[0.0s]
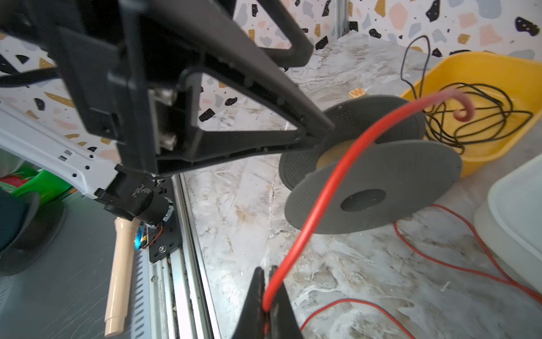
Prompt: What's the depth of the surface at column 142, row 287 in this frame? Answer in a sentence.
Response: It's about 36.9 centimetres away.

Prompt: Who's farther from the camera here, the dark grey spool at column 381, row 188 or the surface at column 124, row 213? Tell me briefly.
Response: Probably the surface at column 124, row 213.

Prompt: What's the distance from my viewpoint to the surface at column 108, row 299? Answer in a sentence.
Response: I'd estimate 37.6 centimetres.

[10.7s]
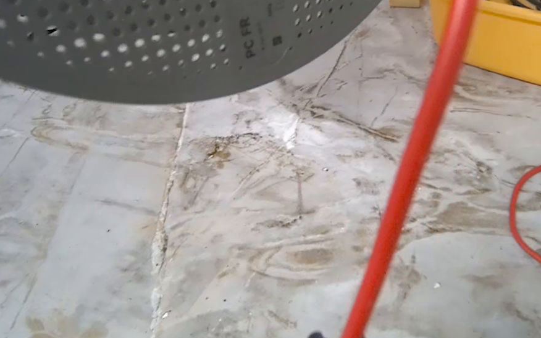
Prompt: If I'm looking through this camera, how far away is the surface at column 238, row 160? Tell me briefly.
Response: Roughly 31.7 centimetres.

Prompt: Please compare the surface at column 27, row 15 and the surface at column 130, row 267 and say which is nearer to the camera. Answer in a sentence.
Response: The surface at column 27, row 15 is closest.

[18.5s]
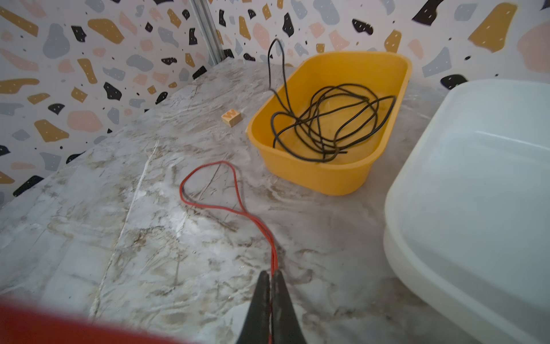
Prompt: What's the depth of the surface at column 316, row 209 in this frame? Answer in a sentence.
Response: The camera is 23.2 centimetres from the surface at column 316, row 209.

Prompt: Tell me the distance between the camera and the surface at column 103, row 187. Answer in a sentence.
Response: It's 34.3 centimetres away.

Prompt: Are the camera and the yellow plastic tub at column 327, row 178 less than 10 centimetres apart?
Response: No

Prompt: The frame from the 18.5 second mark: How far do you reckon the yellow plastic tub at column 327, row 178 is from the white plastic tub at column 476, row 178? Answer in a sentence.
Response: That's roughly 16.7 centimetres.

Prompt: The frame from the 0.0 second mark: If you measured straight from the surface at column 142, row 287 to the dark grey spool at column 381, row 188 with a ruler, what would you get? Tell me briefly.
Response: Close to 44.6 centimetres.

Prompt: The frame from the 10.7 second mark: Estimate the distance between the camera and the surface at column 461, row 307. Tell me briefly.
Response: Somewhere near 21.1 centimetres.

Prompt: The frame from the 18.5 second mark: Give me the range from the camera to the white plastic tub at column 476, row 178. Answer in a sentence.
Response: That's 21.3 centimetres.

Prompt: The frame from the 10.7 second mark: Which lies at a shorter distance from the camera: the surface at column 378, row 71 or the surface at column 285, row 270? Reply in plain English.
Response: The surface at column 285, row 270, by the look of it.

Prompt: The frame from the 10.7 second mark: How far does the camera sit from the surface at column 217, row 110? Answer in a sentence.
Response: It's about 35.9 centimetres away.

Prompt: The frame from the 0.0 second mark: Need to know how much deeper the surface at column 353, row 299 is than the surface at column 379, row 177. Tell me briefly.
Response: 7.4 centimetres more distance.

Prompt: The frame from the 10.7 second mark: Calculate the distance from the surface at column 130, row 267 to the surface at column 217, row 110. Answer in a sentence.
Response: I'd say 13.2 centimetres.

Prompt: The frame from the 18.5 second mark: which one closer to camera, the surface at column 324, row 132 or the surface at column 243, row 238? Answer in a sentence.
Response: The surface at column 243, row 238 is closest.

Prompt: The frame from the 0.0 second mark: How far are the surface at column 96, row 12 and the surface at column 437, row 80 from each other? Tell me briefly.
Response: roughly 54.3 centimetres

